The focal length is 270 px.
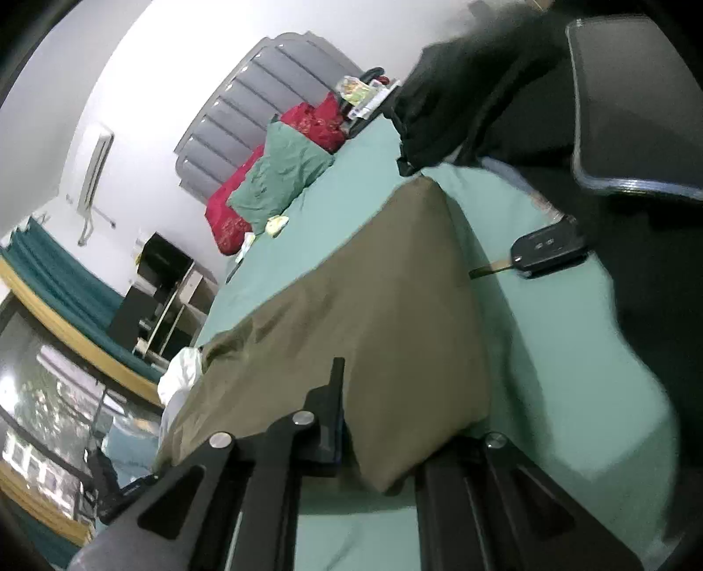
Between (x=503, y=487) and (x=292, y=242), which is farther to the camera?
(x=292, y=242)

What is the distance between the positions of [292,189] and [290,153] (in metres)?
0.171

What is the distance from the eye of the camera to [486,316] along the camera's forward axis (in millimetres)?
195

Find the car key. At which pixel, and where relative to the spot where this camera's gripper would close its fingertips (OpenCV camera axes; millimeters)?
[548, 254], offset (141, -68, 32)

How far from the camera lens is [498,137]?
0.758 ft

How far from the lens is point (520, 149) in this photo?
201 millimetres

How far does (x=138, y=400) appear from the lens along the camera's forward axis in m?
1.514

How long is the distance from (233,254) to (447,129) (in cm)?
161.6

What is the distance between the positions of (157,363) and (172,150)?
160.3cm

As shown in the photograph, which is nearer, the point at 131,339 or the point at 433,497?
the point at 433,497

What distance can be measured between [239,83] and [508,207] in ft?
6.364

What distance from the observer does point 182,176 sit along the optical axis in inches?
64.19

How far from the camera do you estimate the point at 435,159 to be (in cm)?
36.4

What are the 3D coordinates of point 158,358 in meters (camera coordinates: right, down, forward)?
(-1.394, 0.436, 1.543)

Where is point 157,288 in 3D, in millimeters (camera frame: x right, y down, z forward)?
(-1753, -78, 1975)

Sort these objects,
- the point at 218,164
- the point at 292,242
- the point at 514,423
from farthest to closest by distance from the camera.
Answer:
the point at 218,164, the point at 292,242, the point at 514,423

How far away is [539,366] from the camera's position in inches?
5.68

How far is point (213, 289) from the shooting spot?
2131 millimetres
